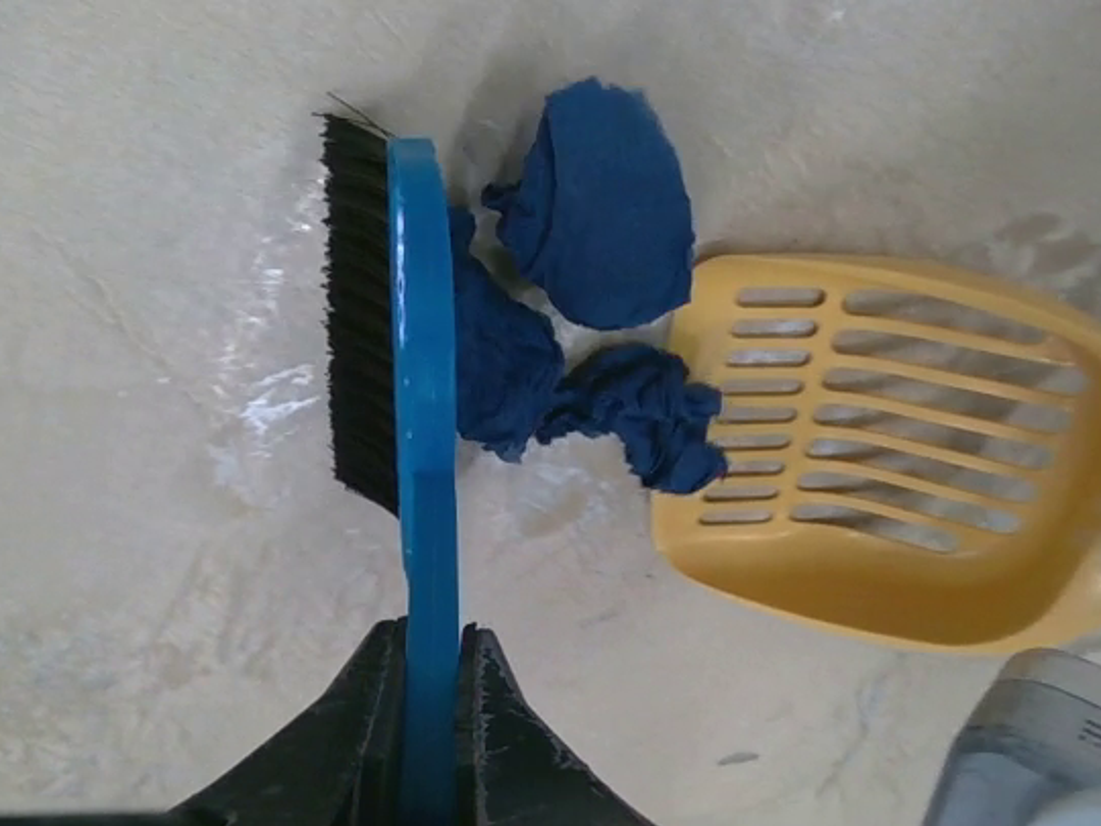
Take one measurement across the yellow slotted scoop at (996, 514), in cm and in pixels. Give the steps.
Actual size ≈ 9.6 cm
Edge pixels: (983, 651), (1018, 288)
Size in the image = √((1018 - 983)² + (651 - 288)²) = 365 px
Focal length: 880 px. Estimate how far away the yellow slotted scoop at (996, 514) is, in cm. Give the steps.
Distance from the camera = focal length × actual size / size in the image = 880 × 9.6 / 365 = 23.1 cm
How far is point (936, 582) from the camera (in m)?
0.25
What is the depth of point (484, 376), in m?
0.19
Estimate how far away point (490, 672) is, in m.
0.12
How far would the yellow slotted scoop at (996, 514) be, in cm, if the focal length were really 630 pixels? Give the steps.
Distance from the camera = focal length × actual size / size in the image = 630 × 9.6 / 365 = 16.6 cm
